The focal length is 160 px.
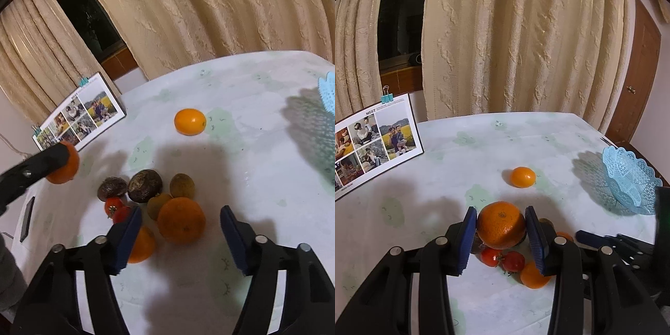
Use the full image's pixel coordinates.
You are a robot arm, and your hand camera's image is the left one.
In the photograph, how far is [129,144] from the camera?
0.280 m

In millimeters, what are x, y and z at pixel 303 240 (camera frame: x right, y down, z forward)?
(105, 58, 79)

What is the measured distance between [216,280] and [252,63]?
424 millimetres

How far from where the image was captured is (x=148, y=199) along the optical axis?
170 mm

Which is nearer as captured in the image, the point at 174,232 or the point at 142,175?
the point at 174,232

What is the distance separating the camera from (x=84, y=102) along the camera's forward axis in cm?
34.5

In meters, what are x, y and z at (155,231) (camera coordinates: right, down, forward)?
(-0.013, 0.065, 0.151)

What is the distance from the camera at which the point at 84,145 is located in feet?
1.300

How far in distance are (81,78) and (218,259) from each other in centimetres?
76.2

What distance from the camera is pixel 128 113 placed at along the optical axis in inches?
15.00

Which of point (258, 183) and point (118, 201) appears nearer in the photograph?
point (258, 183)

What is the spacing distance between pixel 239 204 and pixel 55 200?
1.253 feet

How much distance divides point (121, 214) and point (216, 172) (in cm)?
10.9

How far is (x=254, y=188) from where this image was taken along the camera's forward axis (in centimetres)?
12.9

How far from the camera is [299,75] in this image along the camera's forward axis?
0.630 feet

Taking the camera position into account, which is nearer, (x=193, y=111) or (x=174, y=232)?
(x=174, y=232)

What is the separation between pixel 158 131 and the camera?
260 mm
